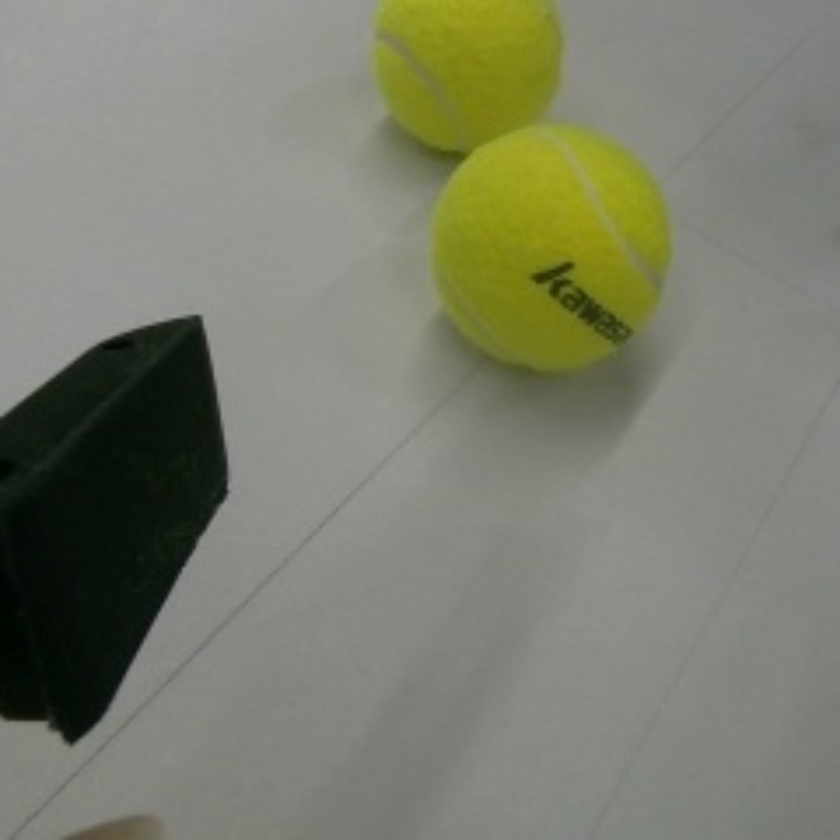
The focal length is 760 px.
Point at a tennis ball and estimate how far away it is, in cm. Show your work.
Location: (551, 232)
Edge pixels: (551, 127), (551, 369)
Apparent size = 369 - 127 = 242 px
Physical size ~ 6.2 cm
Depth = focal length * physical size / apparent size = 760 * 6.2 / 242 = 19.5 cm
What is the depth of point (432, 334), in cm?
23.1
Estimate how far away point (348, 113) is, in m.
0.290
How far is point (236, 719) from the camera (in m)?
0.159
